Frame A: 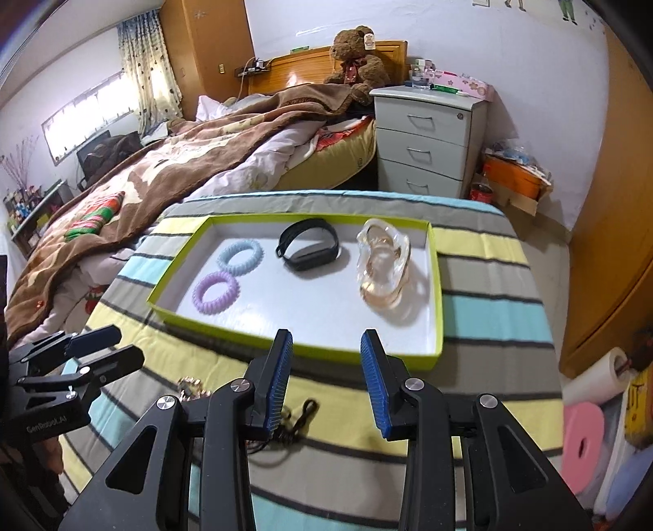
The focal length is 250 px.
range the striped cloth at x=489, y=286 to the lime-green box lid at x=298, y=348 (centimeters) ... 20
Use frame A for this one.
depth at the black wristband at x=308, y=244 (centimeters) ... 29
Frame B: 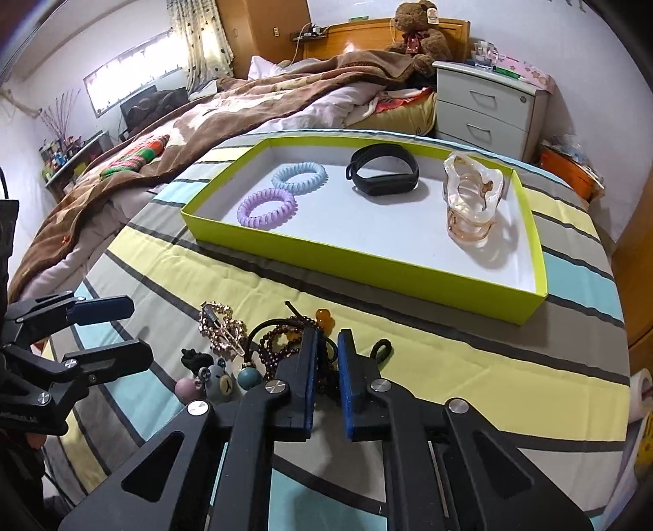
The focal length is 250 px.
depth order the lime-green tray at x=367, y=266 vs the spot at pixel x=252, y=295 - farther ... spot at pixel x=252, y=295
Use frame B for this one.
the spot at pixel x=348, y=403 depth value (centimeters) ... 7
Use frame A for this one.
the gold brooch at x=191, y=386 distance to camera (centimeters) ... 18
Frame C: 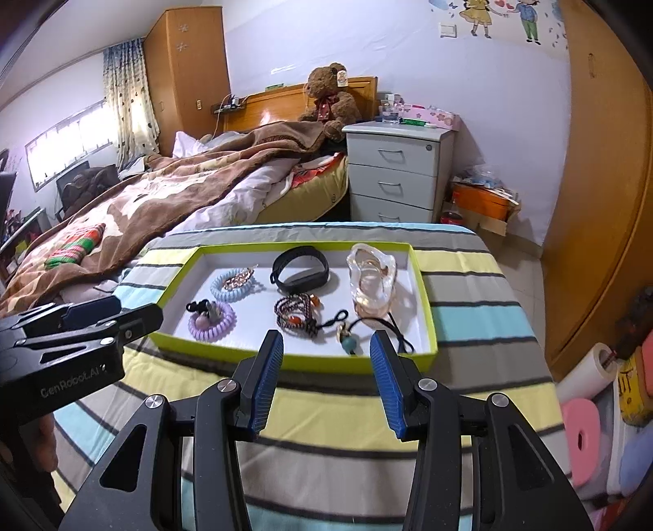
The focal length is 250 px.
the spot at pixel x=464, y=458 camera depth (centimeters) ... 13
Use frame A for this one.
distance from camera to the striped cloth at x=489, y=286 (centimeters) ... 22
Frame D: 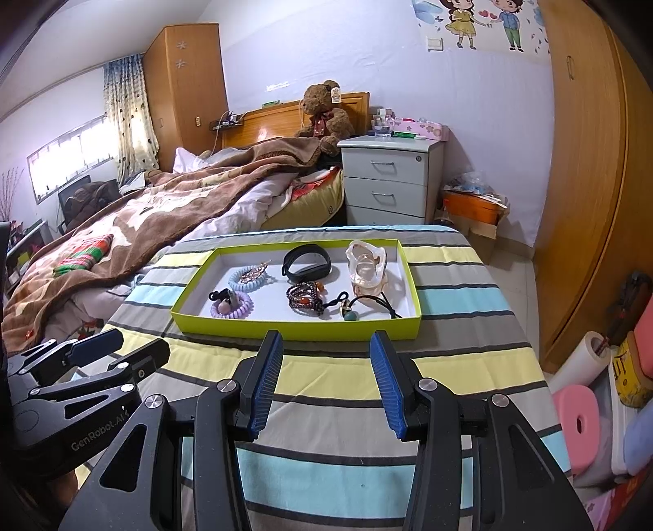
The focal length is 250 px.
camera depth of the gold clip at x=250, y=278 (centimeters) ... 34
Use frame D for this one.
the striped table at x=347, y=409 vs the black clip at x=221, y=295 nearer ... striped table
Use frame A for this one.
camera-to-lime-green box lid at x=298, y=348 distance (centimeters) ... 18
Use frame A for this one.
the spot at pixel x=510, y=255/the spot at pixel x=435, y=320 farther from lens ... spot at pixel x=510, y=255
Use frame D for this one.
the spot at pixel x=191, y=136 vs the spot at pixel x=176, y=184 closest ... spot at pixel x=176, y=184
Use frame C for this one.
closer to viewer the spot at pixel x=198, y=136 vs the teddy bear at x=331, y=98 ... teddy bear at x=331, y=98
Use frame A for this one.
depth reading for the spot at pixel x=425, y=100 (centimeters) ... 67
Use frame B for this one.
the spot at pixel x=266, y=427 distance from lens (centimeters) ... 6
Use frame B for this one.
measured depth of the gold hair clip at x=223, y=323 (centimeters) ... 15
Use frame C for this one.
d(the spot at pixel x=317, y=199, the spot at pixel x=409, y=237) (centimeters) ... 69
